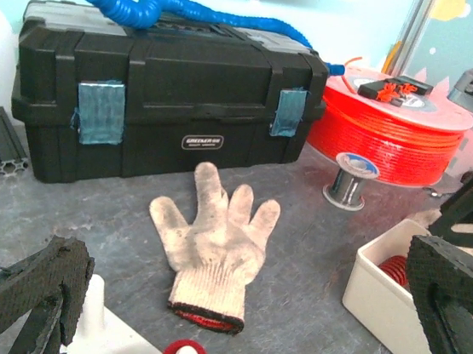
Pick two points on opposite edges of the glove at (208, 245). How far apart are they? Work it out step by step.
True size ≈ 12.4 cm
Opposite edges: (157, 229), (263, 263)
Size in pixels = sqrt((263 - 157)^2 + (263 - 229)^2) = 111 px
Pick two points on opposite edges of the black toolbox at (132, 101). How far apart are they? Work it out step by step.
True size ≈ 38.8 cm
Opposite edges: (14, 87), (310, 123)
Size in pixels = sqrt((310 - 14)^2 + (123 - 87)^2) = 298 px
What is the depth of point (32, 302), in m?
0.072
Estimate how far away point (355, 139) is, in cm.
56.5
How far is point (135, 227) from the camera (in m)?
0.381
